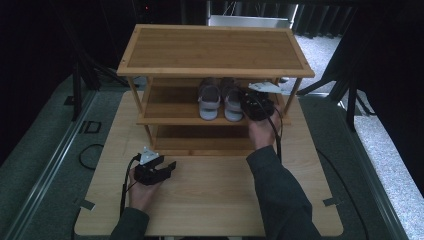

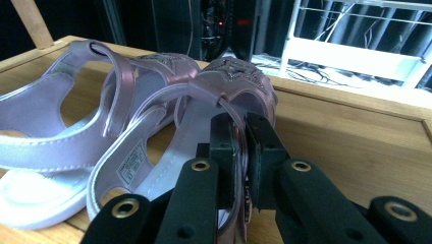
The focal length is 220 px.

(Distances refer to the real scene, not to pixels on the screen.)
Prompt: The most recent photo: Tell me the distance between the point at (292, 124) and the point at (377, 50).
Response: 2.08 m

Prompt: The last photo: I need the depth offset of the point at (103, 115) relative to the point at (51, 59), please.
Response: -0.17 m

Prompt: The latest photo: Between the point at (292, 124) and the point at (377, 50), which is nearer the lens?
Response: The point at (292, 124)

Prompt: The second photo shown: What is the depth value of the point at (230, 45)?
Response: 2.17 m

